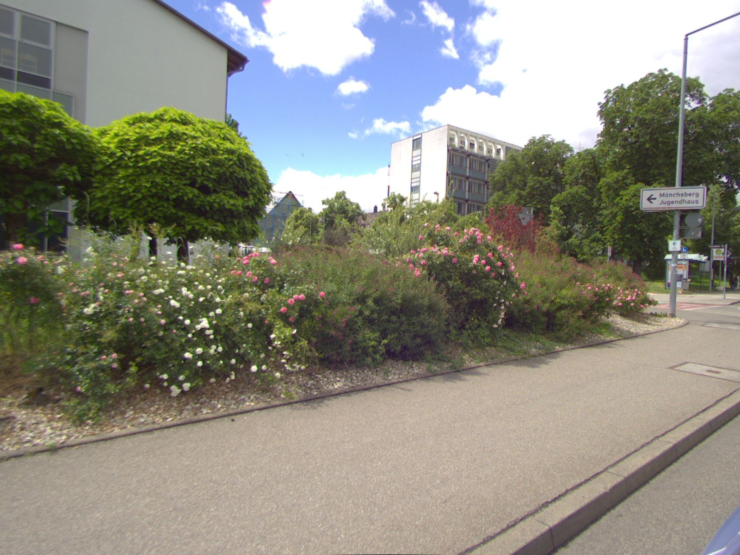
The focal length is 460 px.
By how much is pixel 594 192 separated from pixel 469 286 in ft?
137

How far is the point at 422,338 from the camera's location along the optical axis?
6.25 metres

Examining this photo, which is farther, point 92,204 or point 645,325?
point 645,325

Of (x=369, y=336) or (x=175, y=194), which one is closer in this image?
(x=369, y=336)

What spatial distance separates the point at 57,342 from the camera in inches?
156

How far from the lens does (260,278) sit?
5.41 m

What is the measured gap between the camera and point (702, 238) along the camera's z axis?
153ft

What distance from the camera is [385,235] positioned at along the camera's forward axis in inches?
344

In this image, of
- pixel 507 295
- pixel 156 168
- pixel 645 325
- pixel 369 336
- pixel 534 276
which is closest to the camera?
pixel 369 336

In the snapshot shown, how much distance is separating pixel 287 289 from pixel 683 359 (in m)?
6.38

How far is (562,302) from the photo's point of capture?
8519 mm

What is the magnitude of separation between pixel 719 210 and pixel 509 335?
49.5 meters

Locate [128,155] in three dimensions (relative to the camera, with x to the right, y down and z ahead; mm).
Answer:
(-4394, -2145, 8532)

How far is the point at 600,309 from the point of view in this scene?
381 inches

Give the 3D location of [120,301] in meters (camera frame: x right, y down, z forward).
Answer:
(-2.28, 0.21, 4.30)

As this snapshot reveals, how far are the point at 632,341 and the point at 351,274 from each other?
5.91 meters

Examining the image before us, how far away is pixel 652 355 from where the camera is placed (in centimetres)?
734

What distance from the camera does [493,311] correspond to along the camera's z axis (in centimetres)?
715

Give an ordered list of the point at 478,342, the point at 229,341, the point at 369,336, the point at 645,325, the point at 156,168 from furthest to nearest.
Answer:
1. the point at 645,325
2. the point at 156,168
3. the point at 478,342
4. the point at 369,336
5. the point at 229,341

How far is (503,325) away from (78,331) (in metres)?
6.83

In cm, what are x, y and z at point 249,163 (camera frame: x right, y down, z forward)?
(-248, -225, 956)

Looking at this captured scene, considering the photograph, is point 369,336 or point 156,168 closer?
point 369,336

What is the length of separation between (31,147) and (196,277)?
5626 millimetres
